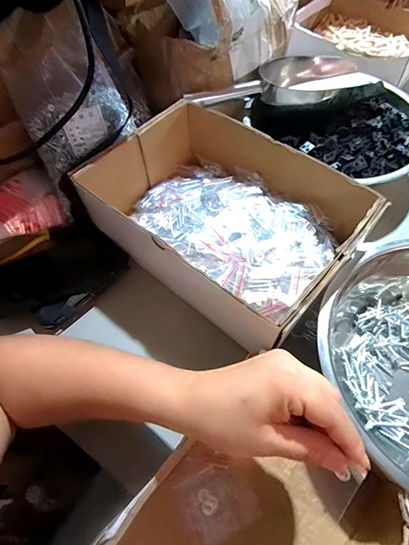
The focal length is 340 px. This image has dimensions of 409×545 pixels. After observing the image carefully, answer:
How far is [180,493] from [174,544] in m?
0.04

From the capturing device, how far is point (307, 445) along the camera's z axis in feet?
0.73

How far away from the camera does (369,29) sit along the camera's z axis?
656 millimetres

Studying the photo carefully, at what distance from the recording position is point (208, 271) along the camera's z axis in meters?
0.35

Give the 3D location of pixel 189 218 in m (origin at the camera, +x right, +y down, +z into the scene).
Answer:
(-0.019, -0.066, 0.414)

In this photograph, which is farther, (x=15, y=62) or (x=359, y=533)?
(x=15, y=62)

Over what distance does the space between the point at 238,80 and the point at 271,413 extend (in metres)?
0.44

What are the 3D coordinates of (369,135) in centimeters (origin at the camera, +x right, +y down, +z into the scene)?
(21.5, -17.9, 43.9)

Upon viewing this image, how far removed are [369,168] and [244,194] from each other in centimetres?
15.7

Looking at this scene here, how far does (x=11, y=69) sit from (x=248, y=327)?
0.37 metres

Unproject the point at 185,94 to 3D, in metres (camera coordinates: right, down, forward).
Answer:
(-0.026, -0.243, 0.459)

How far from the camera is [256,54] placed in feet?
1.51

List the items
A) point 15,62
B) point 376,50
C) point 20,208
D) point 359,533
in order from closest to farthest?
point 359,533 < point 15,62 < point 20,208 < point 376,50

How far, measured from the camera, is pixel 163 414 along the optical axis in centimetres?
23.7

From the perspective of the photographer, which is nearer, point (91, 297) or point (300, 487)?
point (300, 487)

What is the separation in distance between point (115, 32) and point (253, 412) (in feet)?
1.69

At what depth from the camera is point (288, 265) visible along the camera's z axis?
35.1 centimetres

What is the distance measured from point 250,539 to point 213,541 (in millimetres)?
31

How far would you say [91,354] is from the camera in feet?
0.91

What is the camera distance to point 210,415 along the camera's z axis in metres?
0.22

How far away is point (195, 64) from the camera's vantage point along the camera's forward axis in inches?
17.34

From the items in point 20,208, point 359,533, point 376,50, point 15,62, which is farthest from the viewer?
point 376,50

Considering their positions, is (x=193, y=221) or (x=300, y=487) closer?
(x=300, y=487)
